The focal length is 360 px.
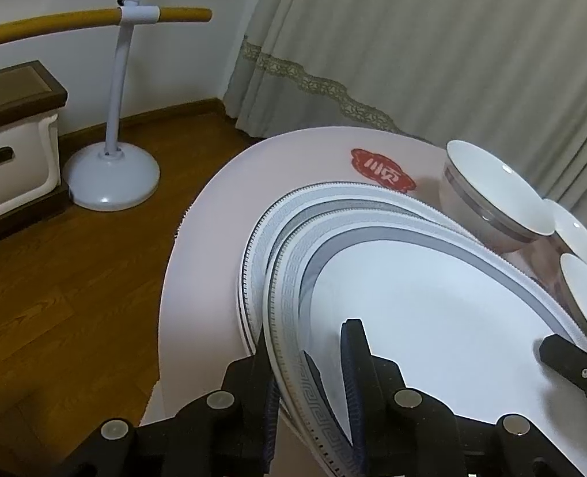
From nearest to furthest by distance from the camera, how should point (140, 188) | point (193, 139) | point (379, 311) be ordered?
point (379, 311) → point (140, 188) → point (193, 139)

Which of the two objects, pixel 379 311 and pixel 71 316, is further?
pixel 71 316

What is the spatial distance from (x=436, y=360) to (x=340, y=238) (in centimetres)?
7.5

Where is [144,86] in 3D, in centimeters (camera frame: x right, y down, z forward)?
(-65.6, -66.1, 145.1)

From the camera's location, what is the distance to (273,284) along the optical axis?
0.444ft

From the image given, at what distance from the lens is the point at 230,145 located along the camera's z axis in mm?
1710

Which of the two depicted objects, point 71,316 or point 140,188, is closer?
point 71,316

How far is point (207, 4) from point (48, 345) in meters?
1.434

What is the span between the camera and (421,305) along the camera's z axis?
7.07 inches

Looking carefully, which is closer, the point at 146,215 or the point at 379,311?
the point at 379,311

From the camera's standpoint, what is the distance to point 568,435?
138 mm

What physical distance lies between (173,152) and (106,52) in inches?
20.69

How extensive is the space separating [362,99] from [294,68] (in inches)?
13.47

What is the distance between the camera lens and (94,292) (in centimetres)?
93.8

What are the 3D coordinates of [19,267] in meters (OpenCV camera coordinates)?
(-0.801, 0.084, 0.874)

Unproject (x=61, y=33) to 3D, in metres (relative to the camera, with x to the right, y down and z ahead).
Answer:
(-0.797, -0.695, 0.950)

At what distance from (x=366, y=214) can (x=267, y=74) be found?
1.554 meters

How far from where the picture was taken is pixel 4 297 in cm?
79.4

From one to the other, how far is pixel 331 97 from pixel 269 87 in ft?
1.037

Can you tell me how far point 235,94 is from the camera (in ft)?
5.805

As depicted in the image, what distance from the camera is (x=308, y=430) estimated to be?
0.097 metres

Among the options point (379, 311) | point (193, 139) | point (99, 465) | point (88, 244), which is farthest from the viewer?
point (193, 139)

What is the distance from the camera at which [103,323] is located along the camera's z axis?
88.9 centimetres
